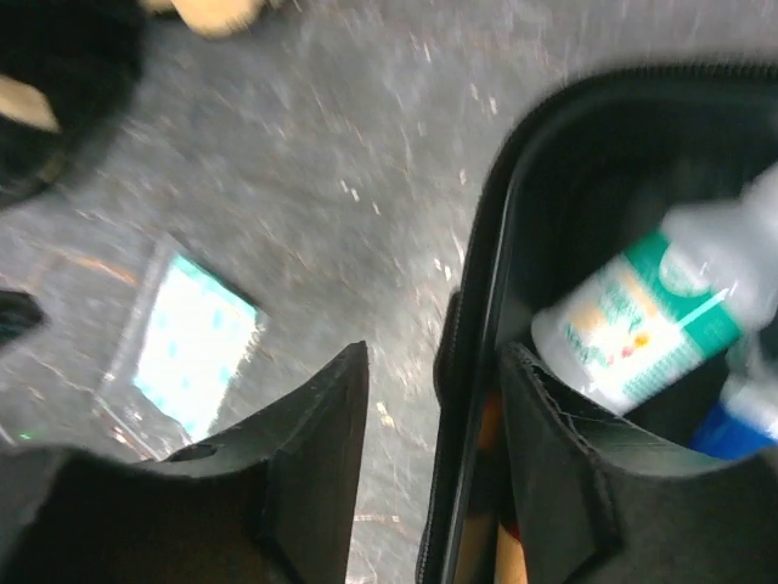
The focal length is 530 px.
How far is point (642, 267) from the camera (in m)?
0.16
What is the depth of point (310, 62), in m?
0.26
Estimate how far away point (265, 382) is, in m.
0.28
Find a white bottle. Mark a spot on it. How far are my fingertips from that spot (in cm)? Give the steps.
Where the fingertips would meet: pixel (434, 353), depth ≈ 15.0 cm
White bottle: pixel (687, 291), depth ≈ 15.4 cm
Ahead = object depth - fingertip depth = 15.4 - 15.0 = 0.4 cm
Right of the fingertips ≈ 7.4 cm
Down from the fingertips ≈ -1.7 cm
Straight-line distance = √(ahead² + right² + down²) = √(0.4² + 7.4² + (-1.7)²) = 7.6 cm
